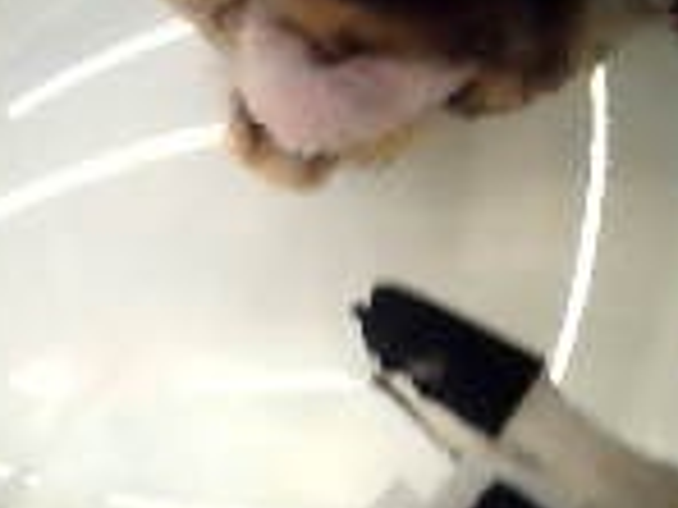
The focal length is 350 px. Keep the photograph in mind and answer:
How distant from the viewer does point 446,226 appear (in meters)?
0.085

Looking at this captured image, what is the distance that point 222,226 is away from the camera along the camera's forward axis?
0.285ft

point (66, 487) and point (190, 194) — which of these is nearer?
point (190, 194)

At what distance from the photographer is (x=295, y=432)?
100mm

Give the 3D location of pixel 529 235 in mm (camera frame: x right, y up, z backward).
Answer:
(48, 6, -84)

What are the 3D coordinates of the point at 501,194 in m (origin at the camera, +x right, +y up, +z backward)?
(0.039, 0.016, -0.082)

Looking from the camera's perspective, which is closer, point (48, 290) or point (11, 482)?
point (48, 290)

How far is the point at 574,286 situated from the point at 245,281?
9.0 cm

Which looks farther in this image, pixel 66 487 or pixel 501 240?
pixel 66 487

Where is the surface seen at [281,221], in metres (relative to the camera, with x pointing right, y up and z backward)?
(-0.014, 0.008, -0.086)

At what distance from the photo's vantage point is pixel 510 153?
80mm

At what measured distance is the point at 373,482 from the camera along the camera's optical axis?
0.103 metres

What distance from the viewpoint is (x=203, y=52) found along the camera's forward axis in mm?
78

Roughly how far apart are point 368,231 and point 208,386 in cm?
6.8

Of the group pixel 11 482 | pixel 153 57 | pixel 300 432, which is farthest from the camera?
pixel 11 482

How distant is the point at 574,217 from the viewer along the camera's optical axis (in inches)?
3.23

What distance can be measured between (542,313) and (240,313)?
8.4 cm

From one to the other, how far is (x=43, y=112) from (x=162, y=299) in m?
0.071

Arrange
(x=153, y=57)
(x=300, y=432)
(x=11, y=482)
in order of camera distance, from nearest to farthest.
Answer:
(x=153, y=57)
(x=300, y=432)
(x=11, y=482)

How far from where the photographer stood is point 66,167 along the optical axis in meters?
0.085

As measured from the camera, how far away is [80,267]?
91mm

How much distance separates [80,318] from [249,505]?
97 millimetres

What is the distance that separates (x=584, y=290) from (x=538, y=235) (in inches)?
0.86
